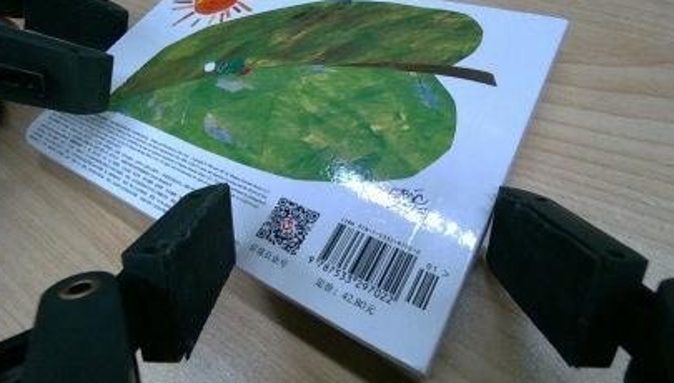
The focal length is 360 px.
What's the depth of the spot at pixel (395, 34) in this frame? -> Around 13.2cm
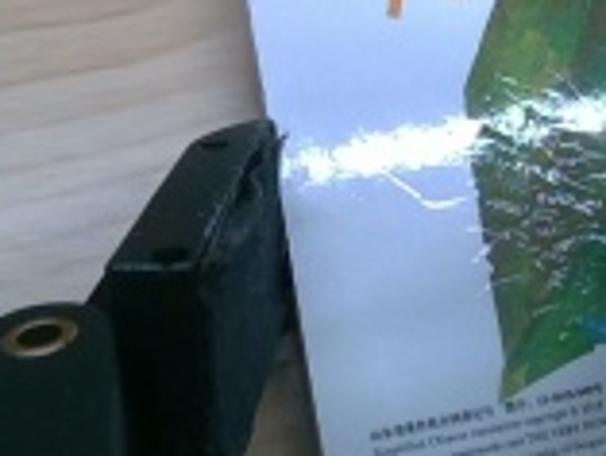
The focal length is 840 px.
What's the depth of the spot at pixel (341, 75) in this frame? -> Around 10.4cm
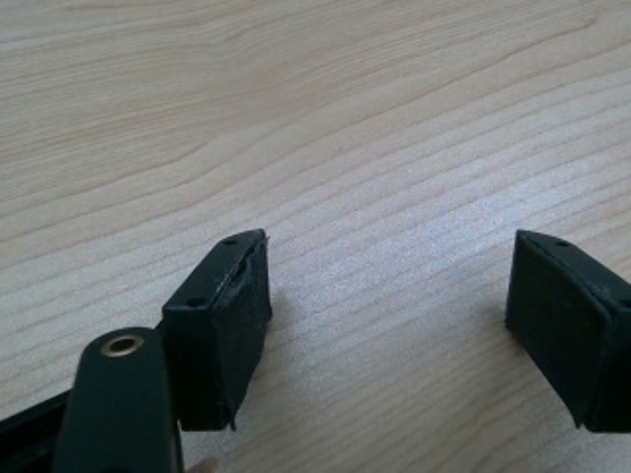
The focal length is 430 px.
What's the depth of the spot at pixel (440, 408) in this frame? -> Around 9.5cm
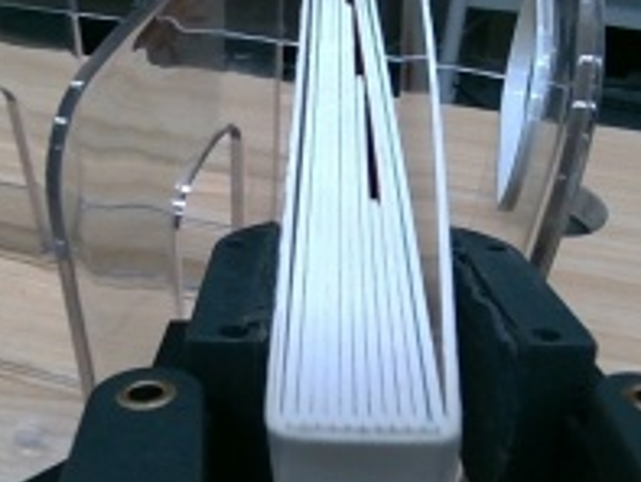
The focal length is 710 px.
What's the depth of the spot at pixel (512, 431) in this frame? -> Around 7.5cm
